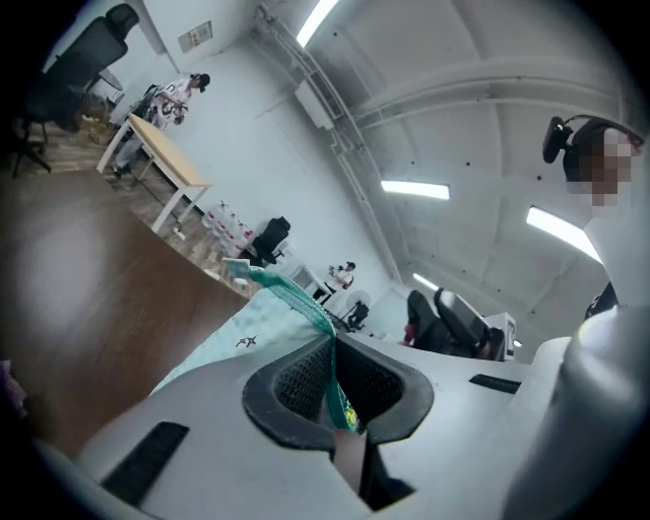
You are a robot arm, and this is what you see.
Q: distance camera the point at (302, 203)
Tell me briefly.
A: The point at (302, 203) has a depth from the camera of 330.3 cm.
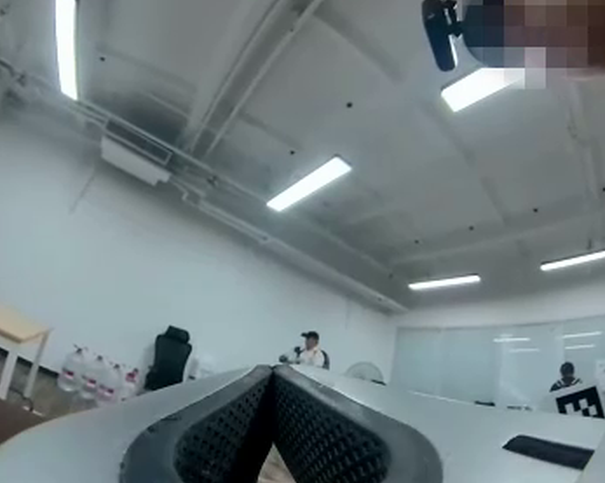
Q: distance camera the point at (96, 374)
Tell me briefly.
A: The point at (96, 374) has a depth from the camera of 236.6 cm.
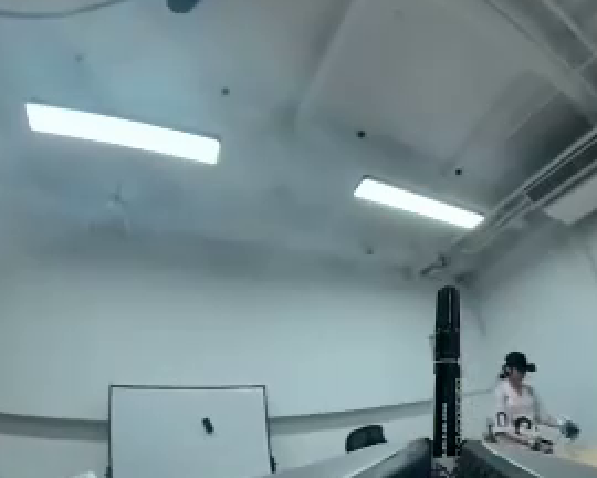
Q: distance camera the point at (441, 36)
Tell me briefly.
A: The point at (441, 36) has a depth from the camera of 212.8 cm.
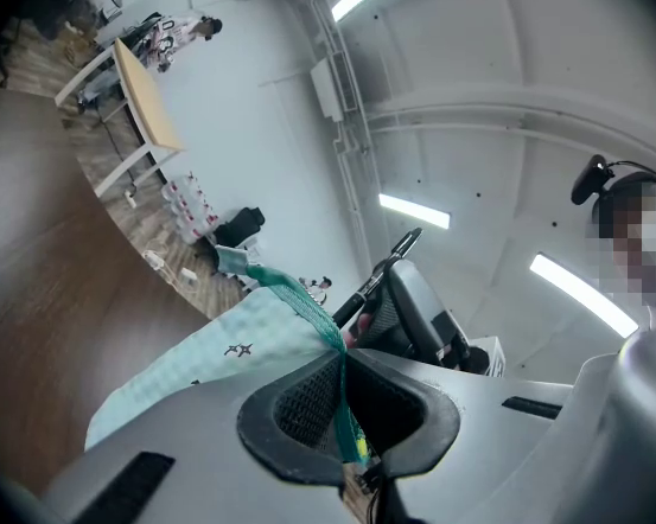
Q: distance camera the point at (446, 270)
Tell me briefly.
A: The point at (446, 270) has a depth from the camera of 343.6 cm.
